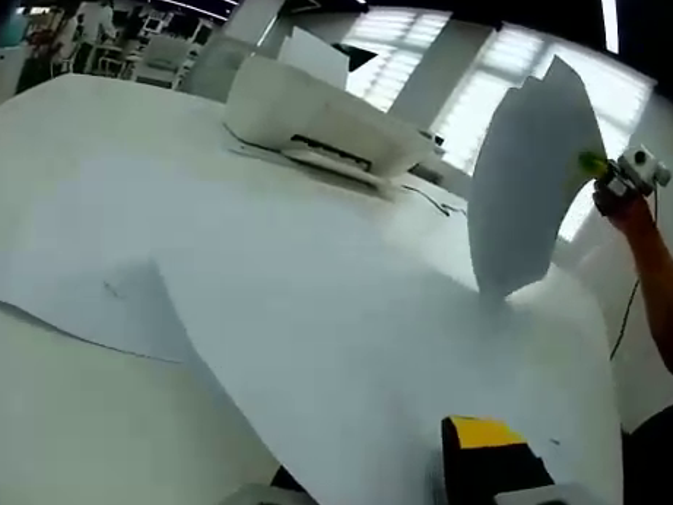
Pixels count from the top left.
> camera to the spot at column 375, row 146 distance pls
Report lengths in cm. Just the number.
63.9
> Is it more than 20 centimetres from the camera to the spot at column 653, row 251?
yep
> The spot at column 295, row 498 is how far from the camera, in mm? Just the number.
56
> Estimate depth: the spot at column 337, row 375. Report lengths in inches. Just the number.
5.7
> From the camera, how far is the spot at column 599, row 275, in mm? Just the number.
1687
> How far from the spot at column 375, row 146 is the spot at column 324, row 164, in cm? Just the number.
19.2
